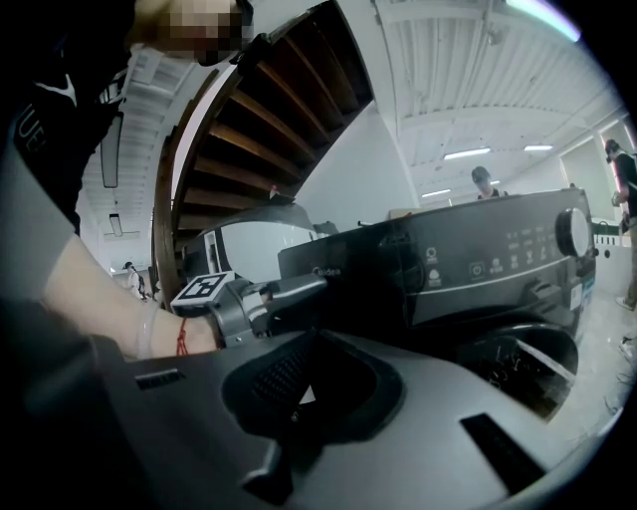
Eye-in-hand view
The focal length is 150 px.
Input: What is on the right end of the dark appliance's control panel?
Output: A round silver knob is on the right end of the panel.
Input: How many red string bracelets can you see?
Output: Just one
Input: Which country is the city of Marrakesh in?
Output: Morocco
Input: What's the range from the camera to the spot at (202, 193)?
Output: 1.037 metres
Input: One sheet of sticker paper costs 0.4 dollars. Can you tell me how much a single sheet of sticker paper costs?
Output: A single sheet of sticker paper costs 0.4 dollars.
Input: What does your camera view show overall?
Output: A fisheye view of a bright indoor space shows someone's arm near a dark front-loading washing machine, with wooden stairs and other people in the background.
